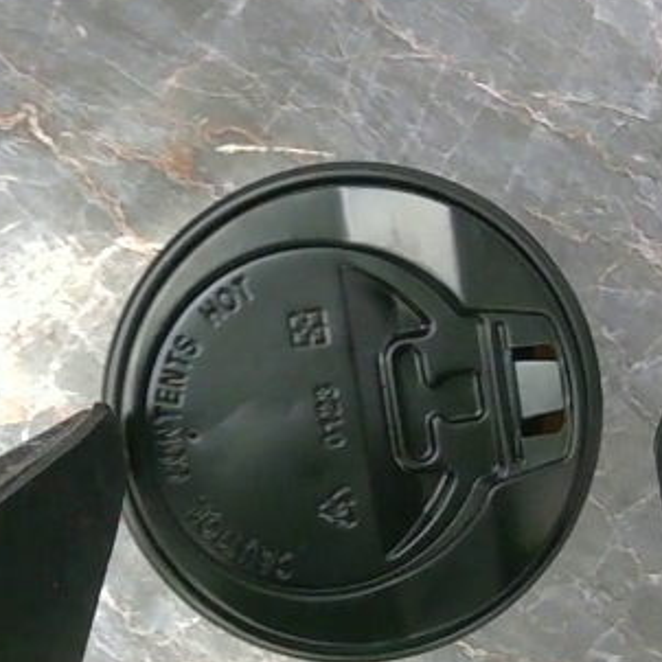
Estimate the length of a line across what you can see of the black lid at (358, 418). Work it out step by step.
True size ~ 8.5 cm
Endpoints: (315, 168), (399, 656)
Size in the image = sqrt((399 - 315)**2 + (656 - 168)**2) = 495 px
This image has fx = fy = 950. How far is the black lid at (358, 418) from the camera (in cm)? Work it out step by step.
Depth = focal length * true size / size in the image = 950 * 8.5 / 495 = 16.3 cm
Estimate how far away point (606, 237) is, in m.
0.286
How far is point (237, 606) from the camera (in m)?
0.160
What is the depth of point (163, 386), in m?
0.160
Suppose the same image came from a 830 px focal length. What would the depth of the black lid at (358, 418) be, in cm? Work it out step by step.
Depth = focal length * true size / size in the image = 830 * 8.5 / 495 = 14.3 cm
